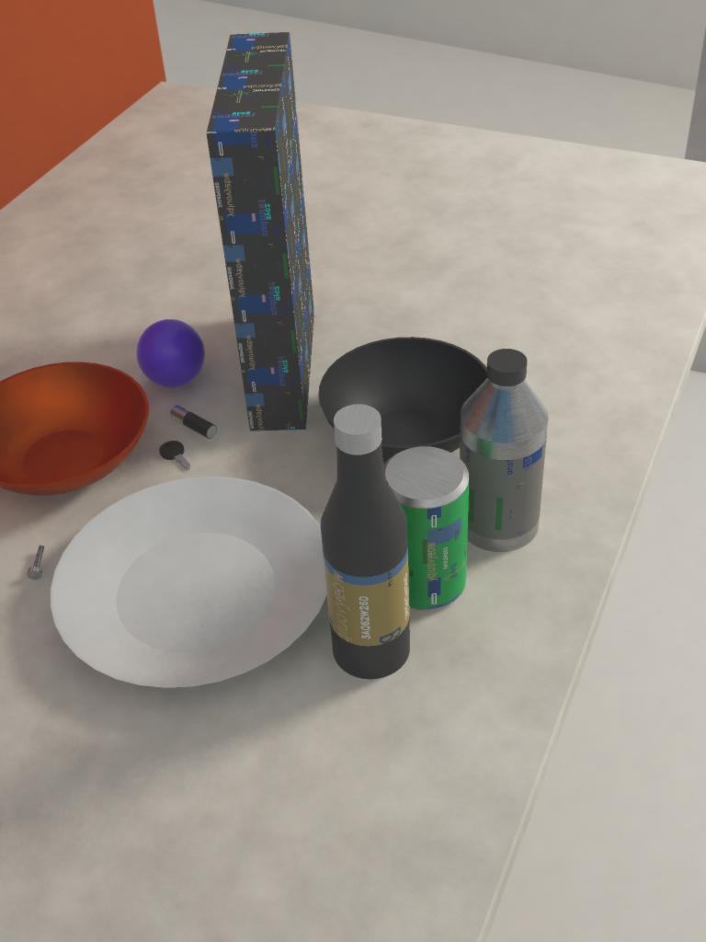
Along the viewing direction, how far away is the point at 671,155? In inches, please.
~123.4in
How far does the point at 671,155 sit from the box seen at 264,226? In inches, please.
~98.6in
Who is nearer to the camera, the battery seen at 193,421 or the box seen at 264,226?
the box
Depth-wise, which is further back, the point at 447,368 or the point at 560,189?
the point at 560,189
Which is at less depth: the point at 188,388 or the plate seen at 189,582?
the plate seen at 189,582
Which is the far one, the point at 691,836 or the bolt seen at 36,569?
the point at 691,836
